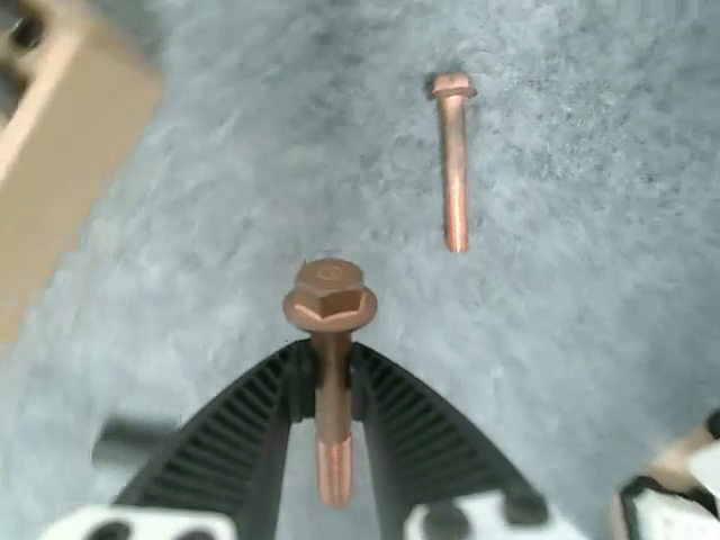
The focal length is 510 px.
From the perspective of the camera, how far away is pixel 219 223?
229mm

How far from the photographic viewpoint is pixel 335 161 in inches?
8.84

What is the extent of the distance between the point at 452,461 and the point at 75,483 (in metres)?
0.232

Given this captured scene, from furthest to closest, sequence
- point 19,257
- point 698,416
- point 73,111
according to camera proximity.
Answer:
point 698,416, point 19,257, point 73,111

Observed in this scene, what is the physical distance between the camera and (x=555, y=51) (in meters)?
0.217

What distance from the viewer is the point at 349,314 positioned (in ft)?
0.368

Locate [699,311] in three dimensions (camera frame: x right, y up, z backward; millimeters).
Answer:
(157, -19, -234)

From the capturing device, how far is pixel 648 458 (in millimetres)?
244

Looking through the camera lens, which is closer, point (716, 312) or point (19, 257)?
point (19, 257)

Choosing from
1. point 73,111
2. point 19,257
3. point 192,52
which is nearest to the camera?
point 73,111

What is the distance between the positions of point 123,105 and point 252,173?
5.6cm

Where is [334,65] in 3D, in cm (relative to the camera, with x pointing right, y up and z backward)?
(-1.0, 8.8, -21.9)

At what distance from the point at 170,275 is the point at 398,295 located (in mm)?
105

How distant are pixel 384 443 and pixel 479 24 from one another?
189 mm

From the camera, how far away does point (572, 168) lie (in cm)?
22.5

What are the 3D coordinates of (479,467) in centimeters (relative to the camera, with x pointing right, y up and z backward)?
(2.0, -3.2, -8.3)

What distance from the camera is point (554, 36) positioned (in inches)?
8.52

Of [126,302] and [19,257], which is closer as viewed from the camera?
[19,257]

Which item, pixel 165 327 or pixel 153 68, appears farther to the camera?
pixel 165 327

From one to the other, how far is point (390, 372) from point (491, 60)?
163 millimetres

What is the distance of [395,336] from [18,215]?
0.514 ft

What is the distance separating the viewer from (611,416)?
9.49 inches

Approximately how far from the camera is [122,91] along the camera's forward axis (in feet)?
0.625
